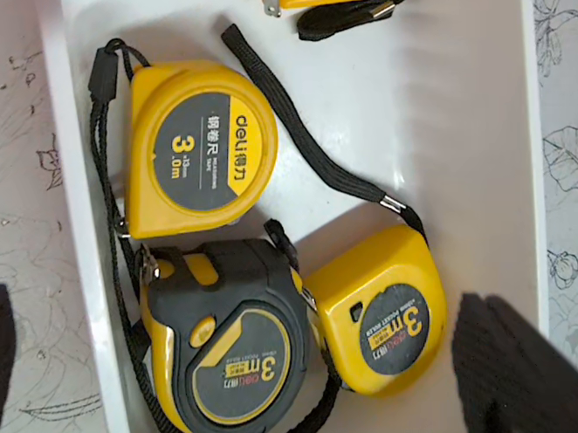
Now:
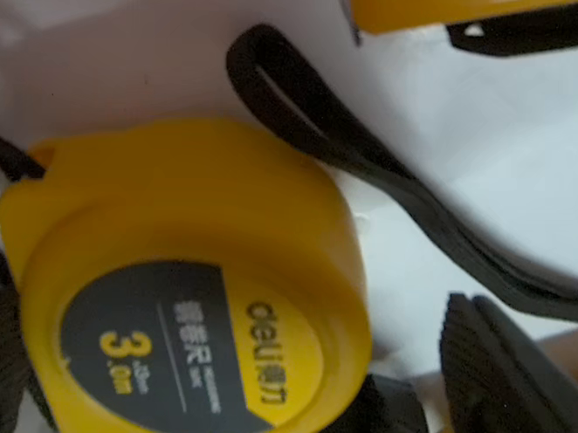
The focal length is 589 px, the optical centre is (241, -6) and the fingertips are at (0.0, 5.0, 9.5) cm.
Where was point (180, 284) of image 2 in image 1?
[212, 105]
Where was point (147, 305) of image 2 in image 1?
[196, 119]
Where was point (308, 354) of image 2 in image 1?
[257, 145]
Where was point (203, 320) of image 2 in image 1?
[218, 127]
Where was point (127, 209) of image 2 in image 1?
[198, 75]
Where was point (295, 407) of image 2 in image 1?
[247, 181]
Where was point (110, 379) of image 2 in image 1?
[171, 168]
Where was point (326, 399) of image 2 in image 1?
[261, 174]
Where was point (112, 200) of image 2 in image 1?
[191, 73]
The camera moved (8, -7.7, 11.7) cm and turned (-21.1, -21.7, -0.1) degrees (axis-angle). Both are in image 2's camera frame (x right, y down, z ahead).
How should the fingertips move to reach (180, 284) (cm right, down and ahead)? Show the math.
Match in image 1: (212, 105)
Lens distortion: small
Without the rotation = (212, 105) rotated by (21.1, 21.7, 0.1) degrees = (445, -117)
Disparity in y = -117 - 284 = -401 px
Pixels from centre = -117 - (-6) = -111 px
Depth = (focal length * move down - pixels from centre * move ahead) / disparity = (589 * (-7.7) - (-111) * 11.7) / (-401) = (-4535.3 - (-1298.7)) / (-401) = -3236.6 / (-401) = 8.1 cm
Right of the camera ≈ -0.8 cm
Down from the camera ≈ 3.7 cm
Offset = (right, down, depth) - fingertips = (-0.8, 3.7, 8.1) - (0.0, 5.0, 9.5) = (-0.8, -1.3, -1.4) cm
If I closed now, would that point be between the fingertips? no
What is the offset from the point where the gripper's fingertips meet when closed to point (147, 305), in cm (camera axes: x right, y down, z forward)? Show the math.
Match in image 1: (196, 119)
Lens distortion: small
Without the rotation = (196, 119) rotated by (21.1, 21.7, 0.1) degrees = (427, -102)
Disparity in y = -102 - 305 = -407 px
Pixels from centre = -102 - (-6) = -96 px
Depth = (focal length * move down - pixels from centre * move ahead) / disparity = (589 * (-7.7) - (-96) * 11.7) / (-407) = (-4535.3 - (-1123.2)) / (-407) = -3412.1 / (-407) = 8.4 cm
Right of the camera ≈ -1.3 cm
Down from the camera ≈ 4.2 cm
Offset = (right, down, depth) - fingertips = (-1.3, 4.2, 8.4) - (0.0, 5.0, 9.5) = (-1.3, -0.8, -1.1) cm
If I closed now, would that point be between the fingertips? maybe
